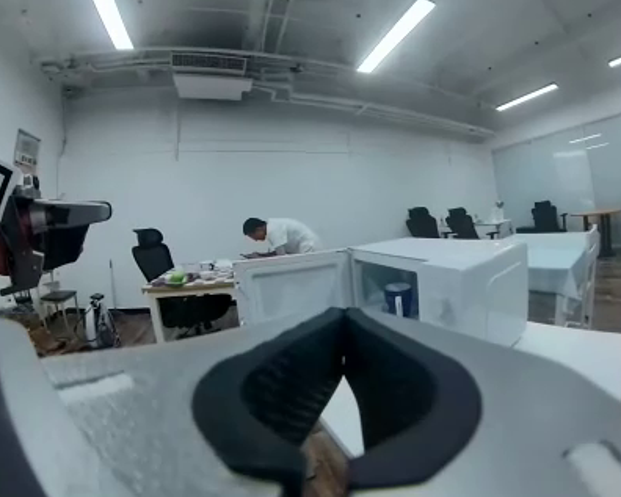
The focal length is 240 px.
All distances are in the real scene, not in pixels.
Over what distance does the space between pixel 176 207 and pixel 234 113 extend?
1.64 meters

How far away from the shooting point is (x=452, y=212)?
358.1 centimetres

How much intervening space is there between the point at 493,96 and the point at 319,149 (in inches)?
177.64

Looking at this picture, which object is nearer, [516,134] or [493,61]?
[493,61]

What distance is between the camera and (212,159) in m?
3.22

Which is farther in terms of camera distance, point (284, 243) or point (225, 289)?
point (284, 243)

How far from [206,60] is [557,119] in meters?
6.40

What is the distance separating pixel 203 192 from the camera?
325.7 centimetres

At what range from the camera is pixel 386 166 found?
3965 mm

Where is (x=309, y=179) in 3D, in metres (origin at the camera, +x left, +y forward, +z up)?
(0.026, 3.630, 1.079)

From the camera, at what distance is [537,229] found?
11.527ft

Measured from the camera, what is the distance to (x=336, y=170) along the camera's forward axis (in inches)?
146.78

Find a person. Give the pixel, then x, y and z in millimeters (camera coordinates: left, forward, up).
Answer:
[273, 234], at (344, 2228, 126)

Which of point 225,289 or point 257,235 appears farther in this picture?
point 257,235

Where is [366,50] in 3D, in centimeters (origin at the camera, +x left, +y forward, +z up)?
(-83.8, 289.7, 316.6)

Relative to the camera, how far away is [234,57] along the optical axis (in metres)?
2.21

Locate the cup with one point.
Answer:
(399, 297)

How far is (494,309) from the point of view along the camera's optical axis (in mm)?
436

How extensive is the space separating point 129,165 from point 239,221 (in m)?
1.85
